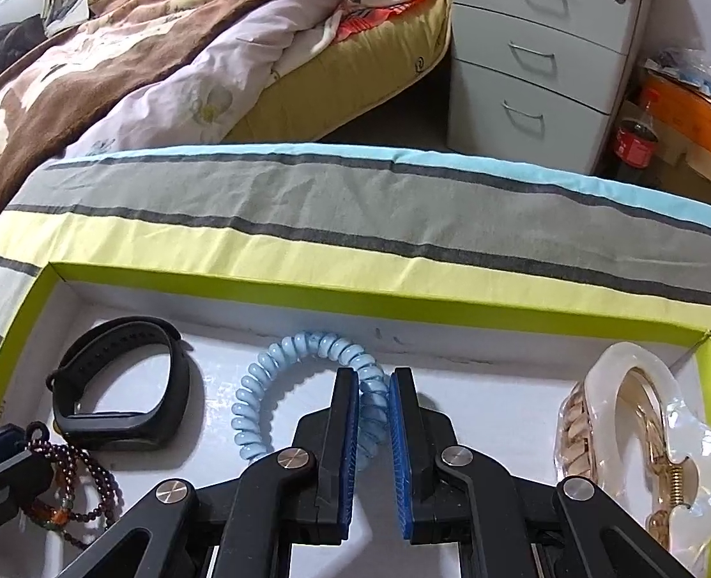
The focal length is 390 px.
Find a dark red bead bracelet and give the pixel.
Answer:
[86, 486]

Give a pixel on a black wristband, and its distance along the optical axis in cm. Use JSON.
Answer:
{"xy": [118, 384], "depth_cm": 14.0}

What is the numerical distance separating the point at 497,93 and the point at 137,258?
2.752 feet

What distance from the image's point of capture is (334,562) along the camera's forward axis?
100 millimetres

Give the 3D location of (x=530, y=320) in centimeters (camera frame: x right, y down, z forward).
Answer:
(5.3, 1.0, 11.2)

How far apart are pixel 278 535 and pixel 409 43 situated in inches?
33.30

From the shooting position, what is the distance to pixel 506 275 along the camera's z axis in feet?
0.512

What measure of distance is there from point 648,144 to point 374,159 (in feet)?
2.738

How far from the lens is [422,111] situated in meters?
0.983

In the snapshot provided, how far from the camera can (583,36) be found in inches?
20.90

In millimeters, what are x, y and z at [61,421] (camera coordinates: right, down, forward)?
(-113, 51, 114)

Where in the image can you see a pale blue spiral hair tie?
(271, 371)

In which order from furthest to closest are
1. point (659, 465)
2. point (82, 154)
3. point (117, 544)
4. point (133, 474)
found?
point (82, 154), point (133, 474), point (659, 465), point (117, 544)

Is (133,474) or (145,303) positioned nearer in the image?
(133,474)

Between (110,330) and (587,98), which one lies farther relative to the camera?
(587,98)

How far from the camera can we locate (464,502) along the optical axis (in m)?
0.068

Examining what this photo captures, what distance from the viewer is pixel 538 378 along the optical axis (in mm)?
126

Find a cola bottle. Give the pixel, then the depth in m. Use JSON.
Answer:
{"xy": [639, 135], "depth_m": 0.666}

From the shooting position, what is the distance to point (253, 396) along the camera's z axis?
0.130 meters

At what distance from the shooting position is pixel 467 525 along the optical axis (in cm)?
6.4

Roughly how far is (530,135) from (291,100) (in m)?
0.539
